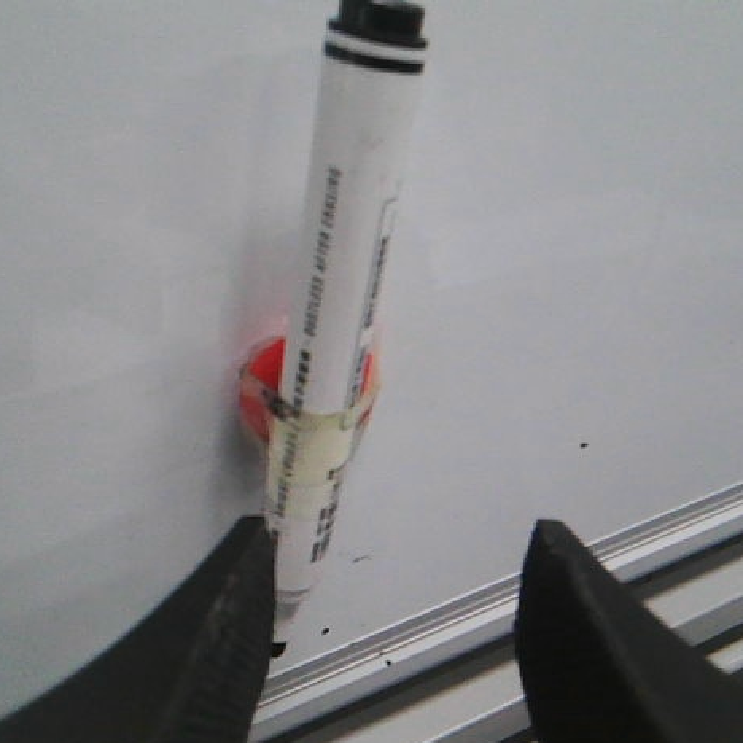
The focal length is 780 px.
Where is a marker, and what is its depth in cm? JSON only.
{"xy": [373, 64], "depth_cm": 11.3}
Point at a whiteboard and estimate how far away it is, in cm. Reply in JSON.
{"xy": [645, 309], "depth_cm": 20.2}
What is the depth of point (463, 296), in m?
0.18
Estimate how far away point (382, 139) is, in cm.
11.9
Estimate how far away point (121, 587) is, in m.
0.18
